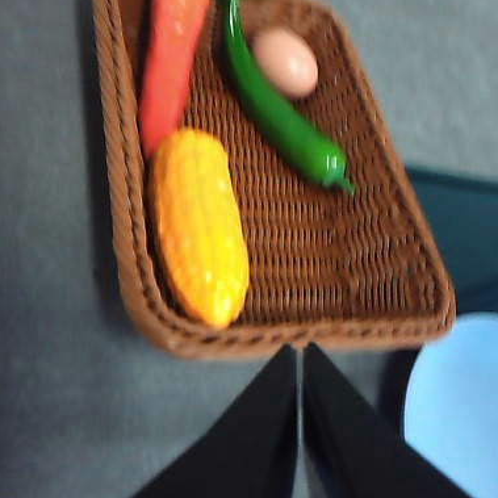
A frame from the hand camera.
From the viewpoint of this photo, the red-orange carrot at (170,55) is 37.4 centimetres away.
The pale egg at (284,62) measures 4.0 centimetres across.
The physical length of the pale egg at (284,62) comes to roughly 5.8 centimetres.
In the comparison between the pale egg at (284,62) and the glossy orange-yellow toy corn cob at (199,225), the closer to the camera is the glossy orange-yellow toy corn cob.
The distance between the lens and the long green pepper at (273,109) is 42.1 centimetres.
In camera coordinates, the brown woven wicker basket at (397,246) has a depth of 39.0 centimetres.
